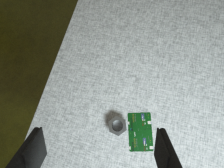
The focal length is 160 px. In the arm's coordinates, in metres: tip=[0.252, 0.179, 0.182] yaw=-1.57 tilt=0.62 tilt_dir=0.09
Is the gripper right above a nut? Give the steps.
Nut: pixel (111, 127)
Spot straight below the gripper: (117, 127)
Error right in the image ≈ -0.013 m
Error up in the image ≈ 0.000 m
Image right, in the arm's axes = (cos(yaw), sin(yaw)) = (cos(-1.57), sin(-1.57)) = (0.001, -1.000)
Image up, in the arm's axes = (-sin(yaw), cos(yaw)) = (1.000, 0.001)
Move = error right · image right + error up · image up = -0.013 · (0.001, -1.000) + 0.000 · (1.000, 0.001) = (0.000, 0.013) m
New position = tip + move = (0.252, 0.179) + (0.000, 0.013) = (0.252, 0.192) m
Length of the move = √(0.000² + 0.013²) = 0.013 m
Lined up (within 0.02 m)? 0.013 < 0.02, so yes
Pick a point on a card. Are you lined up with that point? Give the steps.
Card: pixel (140, 132)
Spot straight below the gripper: (117, 127)
Error right in the image ≈ 0.052 m
Error up in the image ≈ -0.009 m
Image right, in the arm's axes = (cos(yaw), sin(yaw)) = (cos(-1.57), sin(-1.57)) = (0.001, -1.000)
Image up, in the arm's axes = (-sin(yaw), cos(yaw)) = (1.000, 0.001)
Move = error right · image right + error up · image up = 0.052 · (0.001, -1.000) + (-0.009) · (1.000, 0.001) = (-0.009, -0.052) m
New position = tip + move = (0.252, 0.179) + (-0.009, -0.052) = (0.243, 0.127) m
Length of the move = √((-0.009)² + (-0.052)²) = 0.053 m
Lined up (within 0.02 m)? 0.053 ≥ 0.02, so no
